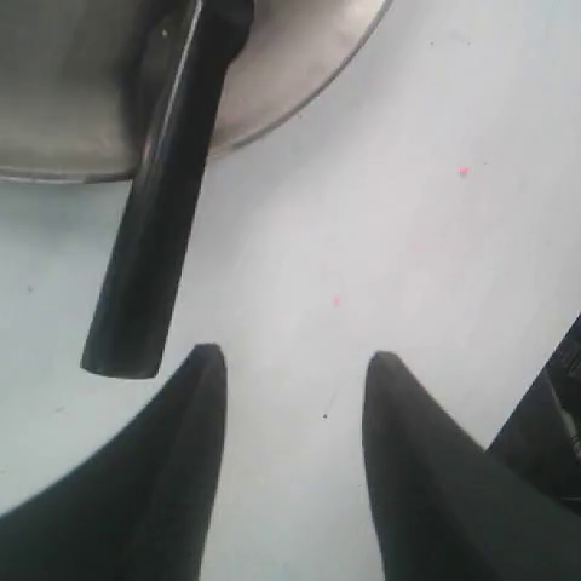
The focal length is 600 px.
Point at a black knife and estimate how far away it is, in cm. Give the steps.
Location: (160, 206)
Edges: (134, 177), (198, 194)
Apparent size = sqrt((198 - 134)**2 + (194 - 177)**2) = 66 px
Real size ~ 2.0 cm
Depth = focal length * real size / apparent size = 600 * 2.0 / 66 = 18.2 cm
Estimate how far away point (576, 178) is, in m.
0.411
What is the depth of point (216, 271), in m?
0.238
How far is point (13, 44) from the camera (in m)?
0.168
